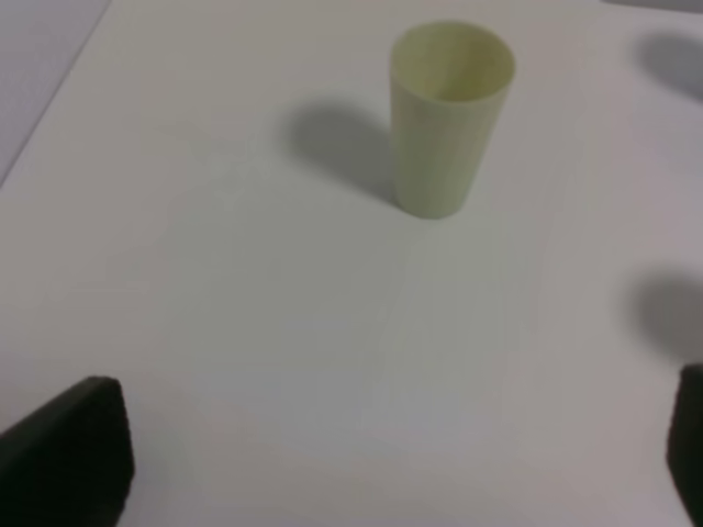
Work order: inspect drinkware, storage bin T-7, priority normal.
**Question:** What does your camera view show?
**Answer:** A pale yellow-green cup stands upright on a white surface, with dark gripper fingers at the lower edges of the view.

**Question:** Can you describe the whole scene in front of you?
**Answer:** A plain, pale yellow-green tapered cup stands on a mostly bare white surface, casting a soft shadow to its left. More blurry shadows fall on the right side of the surface. Two dark gripper fingers show at the lower left and lower right edges.

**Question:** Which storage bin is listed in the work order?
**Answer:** Bin T-7.

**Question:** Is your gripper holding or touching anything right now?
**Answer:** No, the gripper is open and isn't holding or touching anything.

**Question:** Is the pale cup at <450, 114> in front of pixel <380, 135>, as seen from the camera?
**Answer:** yes

